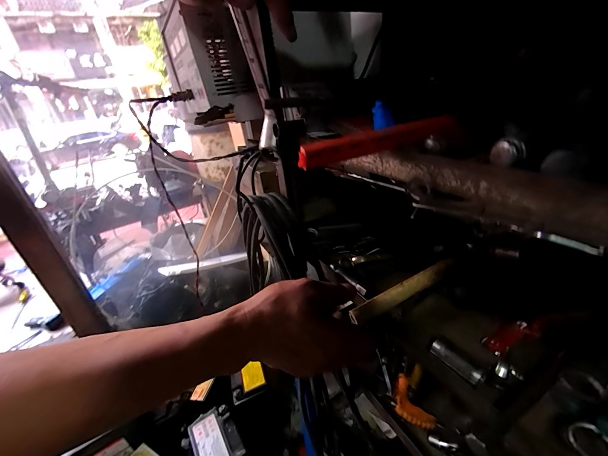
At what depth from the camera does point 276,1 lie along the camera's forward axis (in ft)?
0.796

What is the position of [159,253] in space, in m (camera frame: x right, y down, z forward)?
(-0.749, 0.132, 1.361)

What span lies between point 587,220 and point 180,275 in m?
1.049

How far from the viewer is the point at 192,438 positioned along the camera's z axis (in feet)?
1.677

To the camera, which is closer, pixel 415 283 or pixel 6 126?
pixel 415 283

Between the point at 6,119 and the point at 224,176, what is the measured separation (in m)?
1.015

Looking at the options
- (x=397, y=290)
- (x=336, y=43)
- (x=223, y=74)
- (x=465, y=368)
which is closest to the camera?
(x=465, y=368)

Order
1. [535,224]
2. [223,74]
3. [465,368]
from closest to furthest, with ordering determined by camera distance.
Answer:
[535,224] < [465,368] < [223,74]

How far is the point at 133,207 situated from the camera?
156.0 centimetres

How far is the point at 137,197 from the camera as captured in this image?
164.0 centimetres

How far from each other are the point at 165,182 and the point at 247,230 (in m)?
1.463

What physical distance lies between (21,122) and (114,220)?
1.938 ft

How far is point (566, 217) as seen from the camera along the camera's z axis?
0.142 m

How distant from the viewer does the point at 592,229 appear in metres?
0.135

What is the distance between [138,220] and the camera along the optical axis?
60.62 inches

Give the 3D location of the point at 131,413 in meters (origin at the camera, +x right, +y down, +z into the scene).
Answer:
(-0.143, 0.154, 0.217)

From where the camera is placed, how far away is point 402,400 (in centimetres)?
39.7

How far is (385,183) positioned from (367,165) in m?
0.026

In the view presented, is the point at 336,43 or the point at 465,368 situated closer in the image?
the point at 465,368

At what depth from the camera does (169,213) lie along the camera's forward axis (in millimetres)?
1610

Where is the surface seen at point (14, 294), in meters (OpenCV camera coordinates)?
(-1.841, 0.425, 1.669)

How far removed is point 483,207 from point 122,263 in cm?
213.3

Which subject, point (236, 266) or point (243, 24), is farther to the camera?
point (236, 266)
